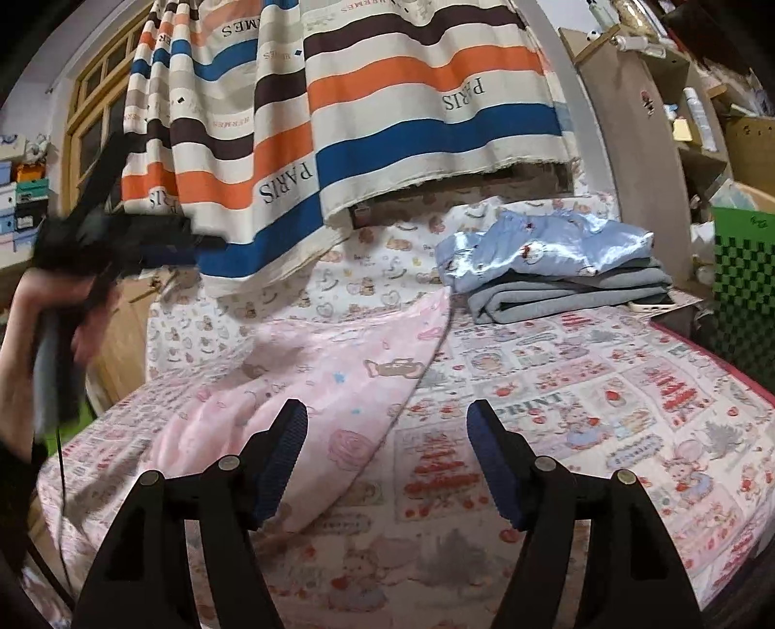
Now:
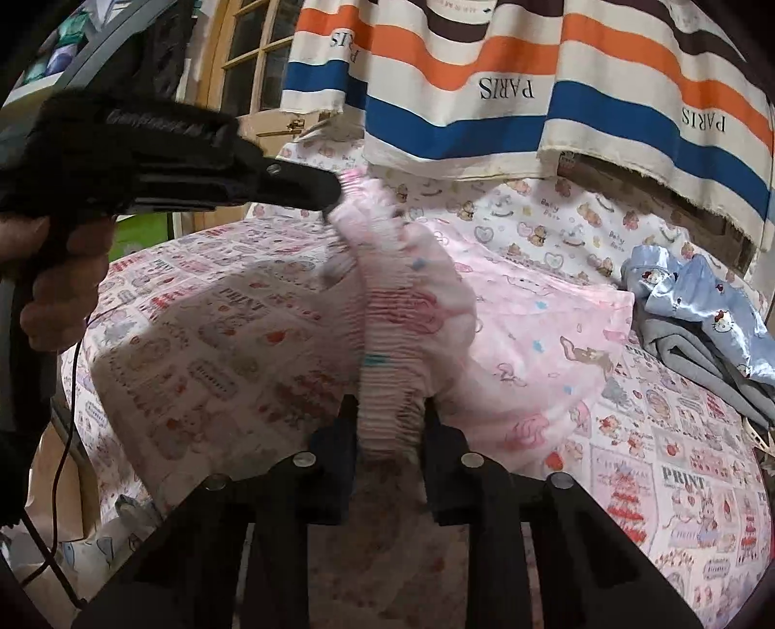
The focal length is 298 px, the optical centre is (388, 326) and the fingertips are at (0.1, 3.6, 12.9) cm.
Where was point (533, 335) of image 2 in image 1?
[335, 372]
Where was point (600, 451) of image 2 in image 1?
[406, 431]
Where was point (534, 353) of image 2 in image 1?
[335, 387]
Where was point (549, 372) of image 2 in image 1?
[348, 395]
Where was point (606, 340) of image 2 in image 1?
[419, 341]
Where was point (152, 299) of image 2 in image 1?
[96, 465]
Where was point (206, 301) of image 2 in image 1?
[130, 455]
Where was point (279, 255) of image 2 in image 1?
[170, 403]
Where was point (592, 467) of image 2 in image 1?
[396, 447]
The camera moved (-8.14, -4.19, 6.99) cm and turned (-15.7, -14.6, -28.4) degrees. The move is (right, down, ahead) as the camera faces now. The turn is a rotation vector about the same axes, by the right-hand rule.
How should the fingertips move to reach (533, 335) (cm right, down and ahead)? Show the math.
Same point in image 1: (335, 372)
Lens distortion: too large to triangulate
Estimated depth ≈ 20.2 cm
Right of the camera ≈ 10.7 cm
Down from the camera ≈ 0.6 cm
Offset = (right, down, depth) - fingertips = (10.7, 0.6, 20.2) - (0.1, 3.6, 12.9) = (10.6, -3.0, 7.3) cm
If I closed now, would that point be between the fingertips? no
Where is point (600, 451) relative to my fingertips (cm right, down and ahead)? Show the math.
Same point in image 1: (406, 431)
Lens distortion: too large to triangulate
Estimated depth ≈ 12.4 cm
Right of the camera ≈ 11.8 cm
Down from the camera ≈ 7.0 cm
Offset = (right, down, depth) - fingertips = (11.8, 7.0, 12.4) - (0.1, 3.6, 12.9) = (11.7, 3.4, -0.5) cm
If I closed now, would that point be between the fingertips? no
